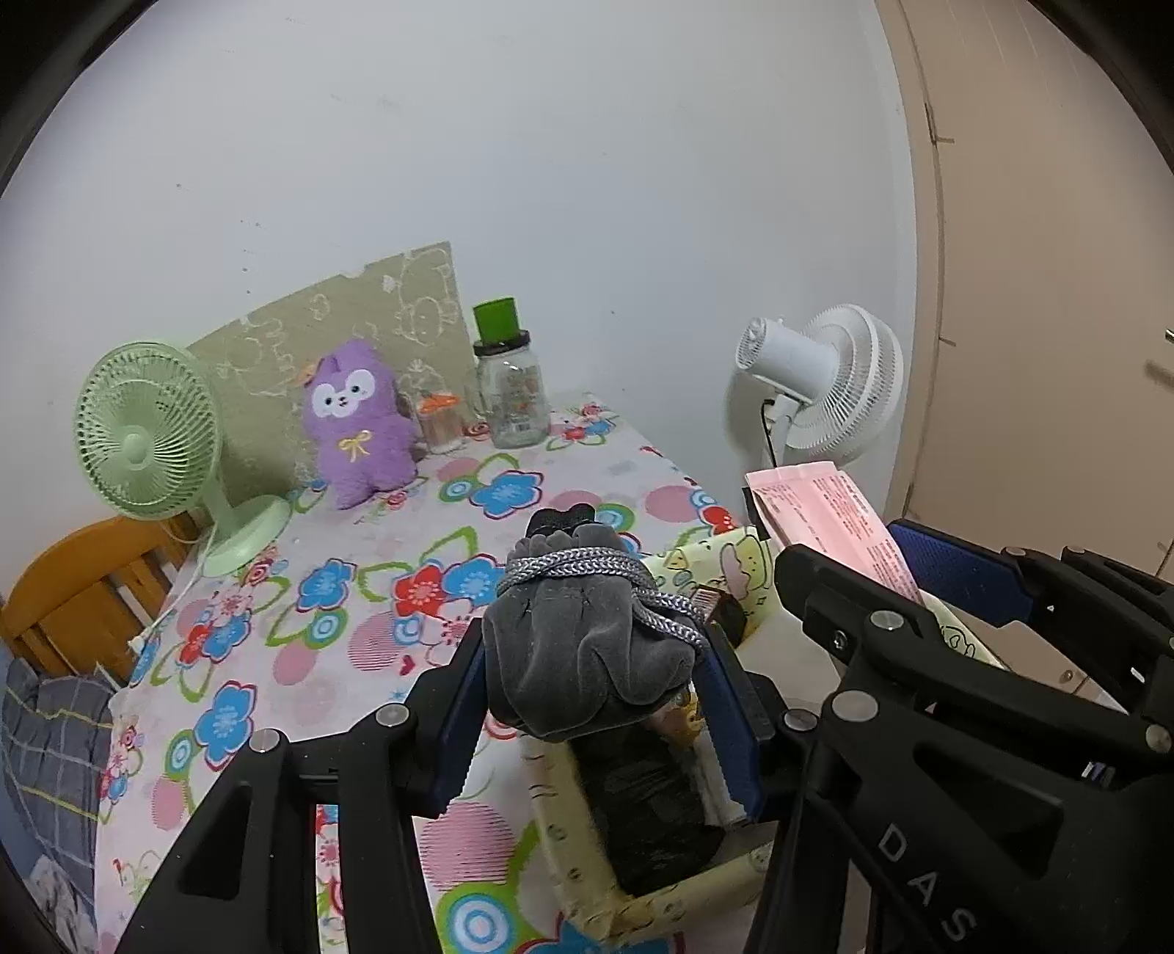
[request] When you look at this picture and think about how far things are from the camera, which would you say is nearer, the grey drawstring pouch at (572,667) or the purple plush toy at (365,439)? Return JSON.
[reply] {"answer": "grey drawstring pouch"}
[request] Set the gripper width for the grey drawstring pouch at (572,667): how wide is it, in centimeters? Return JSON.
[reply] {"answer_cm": 4.9}
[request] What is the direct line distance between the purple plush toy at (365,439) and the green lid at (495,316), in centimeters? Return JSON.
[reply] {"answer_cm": 21.9}
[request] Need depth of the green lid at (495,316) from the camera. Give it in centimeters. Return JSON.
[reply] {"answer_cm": 49.1}
